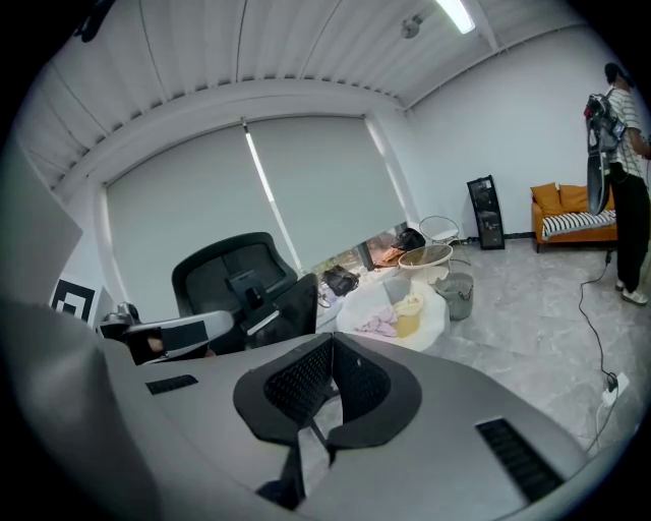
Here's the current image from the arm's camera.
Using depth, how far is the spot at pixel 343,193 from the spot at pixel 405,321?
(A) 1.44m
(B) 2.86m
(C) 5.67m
A
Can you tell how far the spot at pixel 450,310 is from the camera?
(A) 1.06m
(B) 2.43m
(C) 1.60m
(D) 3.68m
A
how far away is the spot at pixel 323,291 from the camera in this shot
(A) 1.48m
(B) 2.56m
A
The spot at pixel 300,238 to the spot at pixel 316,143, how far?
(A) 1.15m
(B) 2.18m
A
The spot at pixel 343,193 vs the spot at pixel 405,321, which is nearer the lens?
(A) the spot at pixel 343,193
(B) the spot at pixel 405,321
B
